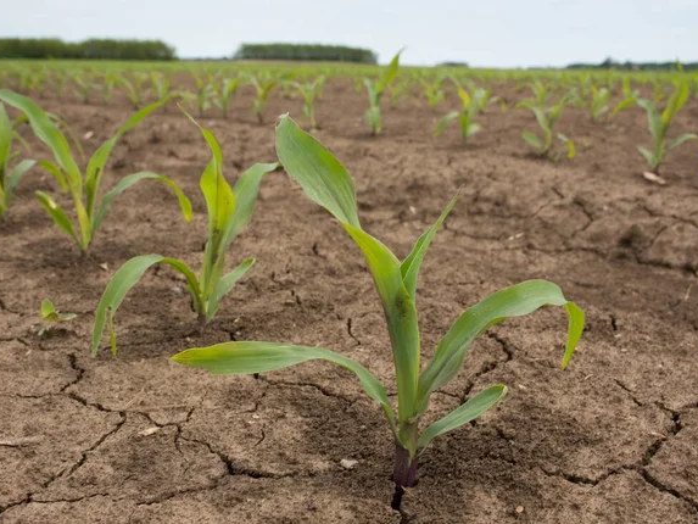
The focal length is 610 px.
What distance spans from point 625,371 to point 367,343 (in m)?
0.69

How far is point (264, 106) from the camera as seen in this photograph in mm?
5495

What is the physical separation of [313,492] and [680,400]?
3.05 feet

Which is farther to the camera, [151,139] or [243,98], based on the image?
[243,98]

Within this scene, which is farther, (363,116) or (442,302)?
(363,116)

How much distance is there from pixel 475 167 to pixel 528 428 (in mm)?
1947

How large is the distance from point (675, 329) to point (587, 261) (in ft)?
1.78

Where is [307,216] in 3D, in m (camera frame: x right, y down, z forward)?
(-0.18, -0.20, 2.70)

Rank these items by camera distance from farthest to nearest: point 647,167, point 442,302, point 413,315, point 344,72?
point 344,72, point 647,167, point 442,302, point 413,315

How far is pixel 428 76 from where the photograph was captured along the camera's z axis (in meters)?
8.86

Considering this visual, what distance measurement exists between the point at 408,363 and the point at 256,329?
814 millimetres

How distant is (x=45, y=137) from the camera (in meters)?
1.98

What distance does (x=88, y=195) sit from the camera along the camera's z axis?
2067 mm

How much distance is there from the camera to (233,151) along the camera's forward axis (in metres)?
3.59

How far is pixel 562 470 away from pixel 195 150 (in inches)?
120

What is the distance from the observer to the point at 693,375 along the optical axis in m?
1.57

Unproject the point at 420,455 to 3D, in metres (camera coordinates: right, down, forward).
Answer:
(0.15, 0.40, 1.25)

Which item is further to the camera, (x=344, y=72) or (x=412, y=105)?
(x=344, y=72)

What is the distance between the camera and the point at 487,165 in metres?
3.11

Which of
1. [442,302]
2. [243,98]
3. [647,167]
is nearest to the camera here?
[442,302]

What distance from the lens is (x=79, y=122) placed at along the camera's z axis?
14.8 ft

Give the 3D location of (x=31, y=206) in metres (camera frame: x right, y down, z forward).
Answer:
(-1.47, -0.26, 2.81)

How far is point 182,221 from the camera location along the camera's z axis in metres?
2.65
